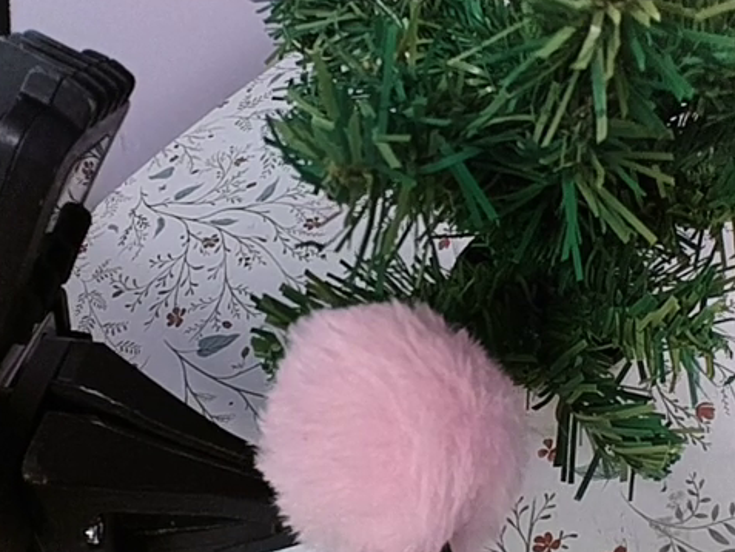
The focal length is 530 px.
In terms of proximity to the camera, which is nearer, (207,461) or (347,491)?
(347,491)

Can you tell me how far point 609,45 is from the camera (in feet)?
0.252

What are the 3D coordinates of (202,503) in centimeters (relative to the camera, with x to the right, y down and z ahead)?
(-3.9, 5.2, 11.1)

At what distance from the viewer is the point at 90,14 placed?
0.480m

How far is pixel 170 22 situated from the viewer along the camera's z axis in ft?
1.828

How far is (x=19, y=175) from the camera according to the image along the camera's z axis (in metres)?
0.064

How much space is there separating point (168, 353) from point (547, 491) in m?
0.266

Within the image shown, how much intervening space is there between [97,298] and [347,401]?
41.1cm

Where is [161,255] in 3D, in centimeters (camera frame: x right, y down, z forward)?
(-17.9, -1.8, 43.2)

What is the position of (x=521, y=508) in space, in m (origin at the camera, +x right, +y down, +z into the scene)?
(0.074, 0.114, 0.232)

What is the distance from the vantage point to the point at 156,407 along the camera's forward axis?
12.2 cm

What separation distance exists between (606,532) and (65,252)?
0.245 metres

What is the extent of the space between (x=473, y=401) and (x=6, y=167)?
0.081 m

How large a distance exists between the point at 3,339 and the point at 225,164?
0.438 m

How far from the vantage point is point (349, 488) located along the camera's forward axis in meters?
0.074

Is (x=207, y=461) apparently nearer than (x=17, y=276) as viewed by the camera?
No

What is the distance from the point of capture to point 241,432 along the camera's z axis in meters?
0.300

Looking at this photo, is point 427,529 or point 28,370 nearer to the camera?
point 427,529

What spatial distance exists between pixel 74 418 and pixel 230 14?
0.640 meters

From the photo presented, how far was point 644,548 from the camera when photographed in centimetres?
20.0

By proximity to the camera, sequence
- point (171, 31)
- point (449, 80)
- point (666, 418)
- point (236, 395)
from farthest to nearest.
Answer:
1. point (171, 31)
2. point (236, 395)
3. point (666, 418)
4. point (449, 80)

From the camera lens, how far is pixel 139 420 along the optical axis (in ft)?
0.384

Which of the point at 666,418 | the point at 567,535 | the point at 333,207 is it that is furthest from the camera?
the point at 333,207
